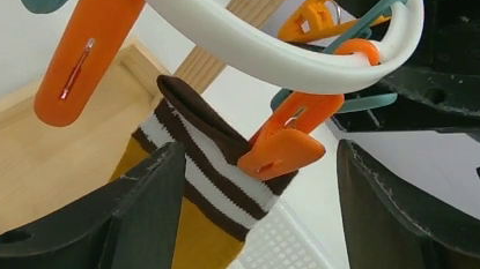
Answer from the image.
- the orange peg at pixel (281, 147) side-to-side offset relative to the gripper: 0.8 cm right.
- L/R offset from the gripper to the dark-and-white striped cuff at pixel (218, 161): 1.7 cm left.
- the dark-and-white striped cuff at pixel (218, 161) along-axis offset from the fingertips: 1.7 cm.
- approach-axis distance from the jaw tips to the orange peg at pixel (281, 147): 1.0 cm.
